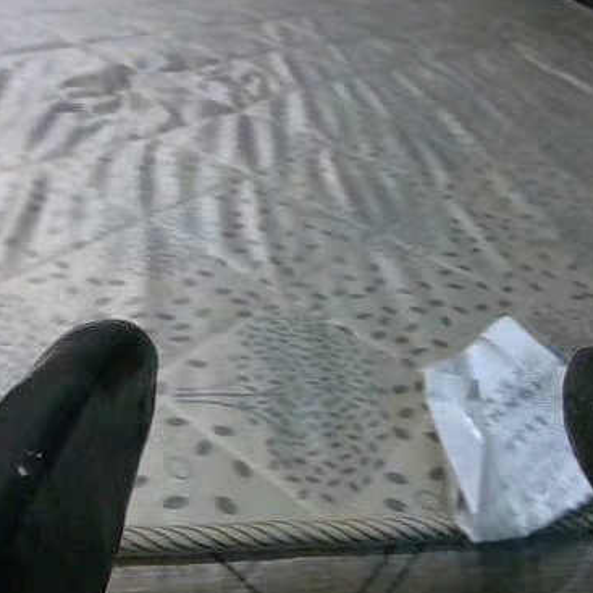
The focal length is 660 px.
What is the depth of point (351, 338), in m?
0.319
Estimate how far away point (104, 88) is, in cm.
53.4
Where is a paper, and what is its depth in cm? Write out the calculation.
Location: (492, 396)
Edges: (483, 332), (532, 532)
Size in pixels = sqrt((532 - 483)**2 + (532 - 332)**2) = 206 px
Physical size ~ 8.2 cm
Depth = focal length * physical size / size in pixels = 660 * 8.2 / 206 = 26.3 cm
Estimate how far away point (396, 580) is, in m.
0.233
